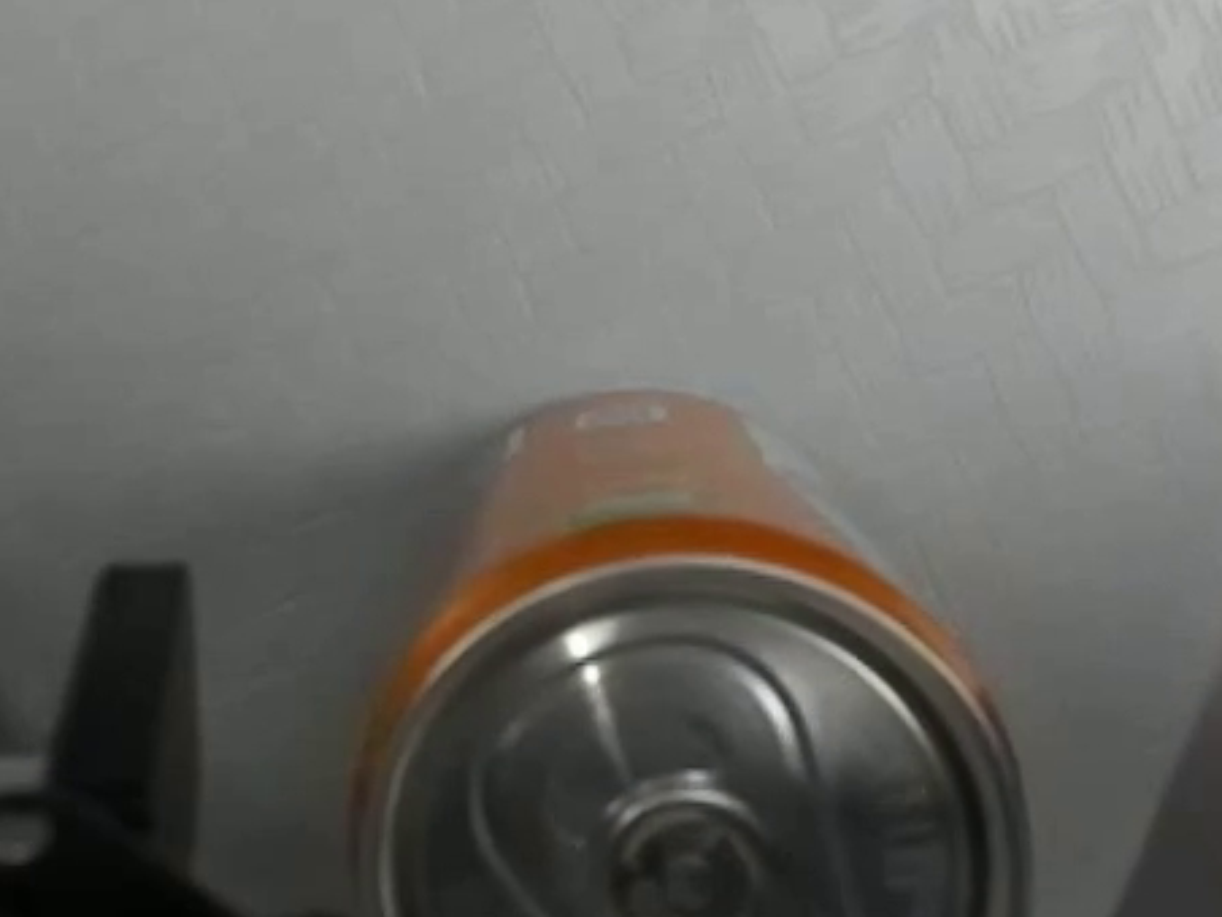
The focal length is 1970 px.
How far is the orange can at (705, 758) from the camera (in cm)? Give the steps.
Real span ≈ 5.3 cm
Opposite edges: (431, 621), (1021, 916)
Span in the image = √((1021 − 431)² + (916 − 621)²) = 660 px
Distance from the camera = focal length × real span ÷ span in the image = 1970 × 5.3 ÷ 660 = 15.8 cm
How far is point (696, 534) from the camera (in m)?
0.162
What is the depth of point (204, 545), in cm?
26.8
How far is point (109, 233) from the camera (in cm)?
26.4
